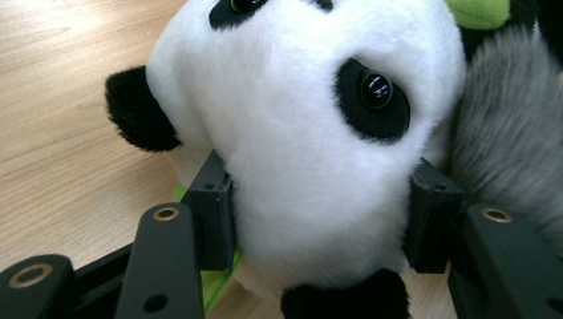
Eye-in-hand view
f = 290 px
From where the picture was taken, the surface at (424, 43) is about 3 in away.
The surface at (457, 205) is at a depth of 3 in.
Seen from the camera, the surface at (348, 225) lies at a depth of 3 in.
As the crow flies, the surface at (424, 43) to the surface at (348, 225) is 2 in.
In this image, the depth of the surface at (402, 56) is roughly 3 in.
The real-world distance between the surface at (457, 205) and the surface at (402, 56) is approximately 2 in.
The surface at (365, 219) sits 3 in from the camera.
